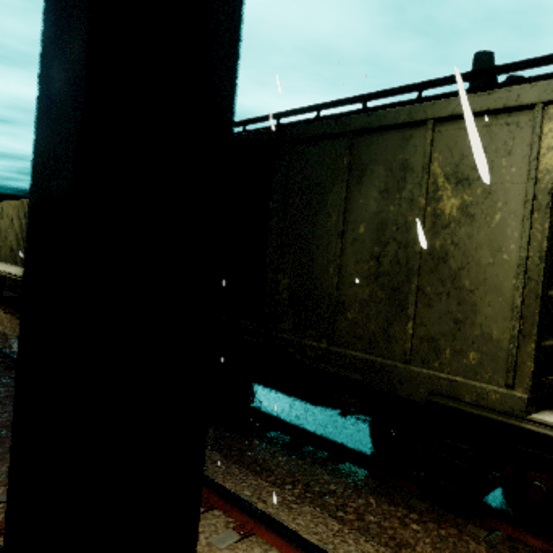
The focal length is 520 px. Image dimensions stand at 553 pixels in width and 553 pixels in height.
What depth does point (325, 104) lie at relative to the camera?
798 centimetres

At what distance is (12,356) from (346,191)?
8.77 meters

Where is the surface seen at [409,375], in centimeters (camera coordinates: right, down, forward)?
(163, 119, 598)

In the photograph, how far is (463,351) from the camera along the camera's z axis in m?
5.46

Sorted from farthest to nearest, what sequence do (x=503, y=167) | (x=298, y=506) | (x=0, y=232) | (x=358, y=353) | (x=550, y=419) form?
(x=0, y=232) > (x=358, y=353) > (x=298, y=506) > (x=503, y=167) > (x=550, y=419)

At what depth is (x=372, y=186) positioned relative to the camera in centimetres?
666

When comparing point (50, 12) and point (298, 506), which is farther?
point (298, 506)

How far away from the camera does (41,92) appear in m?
0.69

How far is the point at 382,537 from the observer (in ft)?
17.8

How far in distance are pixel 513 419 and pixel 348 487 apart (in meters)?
2.44

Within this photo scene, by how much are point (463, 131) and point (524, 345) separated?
2.48m

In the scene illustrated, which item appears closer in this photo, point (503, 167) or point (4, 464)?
point (503, 167)

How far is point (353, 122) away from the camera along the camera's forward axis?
6.91m

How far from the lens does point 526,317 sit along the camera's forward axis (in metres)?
4.89

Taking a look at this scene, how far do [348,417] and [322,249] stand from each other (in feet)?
12.5

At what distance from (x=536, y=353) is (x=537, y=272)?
814 millimetres

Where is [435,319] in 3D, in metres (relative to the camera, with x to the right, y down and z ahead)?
(1.88, 0.50, 5.77)

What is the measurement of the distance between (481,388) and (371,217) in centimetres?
261

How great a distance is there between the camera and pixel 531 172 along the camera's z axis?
16.1ft

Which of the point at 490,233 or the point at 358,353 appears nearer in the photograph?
the point at 490,233

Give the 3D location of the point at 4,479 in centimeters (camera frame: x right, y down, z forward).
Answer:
(-302, 233, 648)

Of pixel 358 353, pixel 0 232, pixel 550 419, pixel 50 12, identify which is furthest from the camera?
pixel 0 232

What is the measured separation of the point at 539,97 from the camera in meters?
4.86
